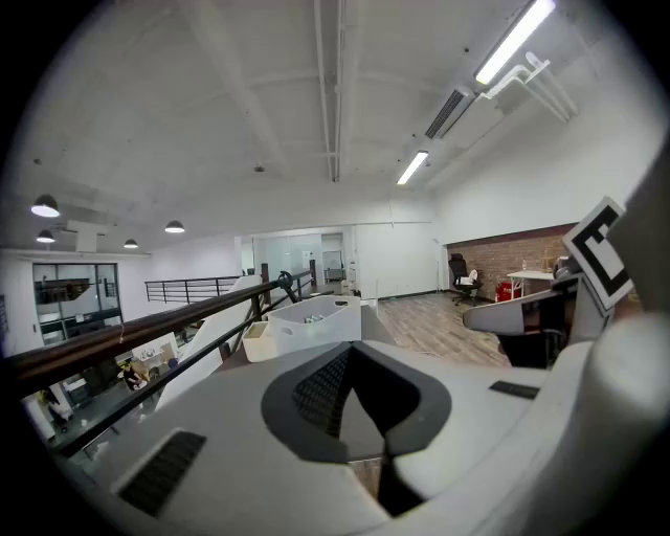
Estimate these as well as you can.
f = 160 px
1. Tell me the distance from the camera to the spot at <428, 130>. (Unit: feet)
5.3
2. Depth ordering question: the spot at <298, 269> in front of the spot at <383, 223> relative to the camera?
no
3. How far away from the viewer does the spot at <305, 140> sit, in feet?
8.5
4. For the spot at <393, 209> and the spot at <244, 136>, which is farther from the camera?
spot at <393, 209>
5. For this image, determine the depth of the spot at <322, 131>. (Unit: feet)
7.9
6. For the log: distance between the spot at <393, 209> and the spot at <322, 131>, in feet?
8.7
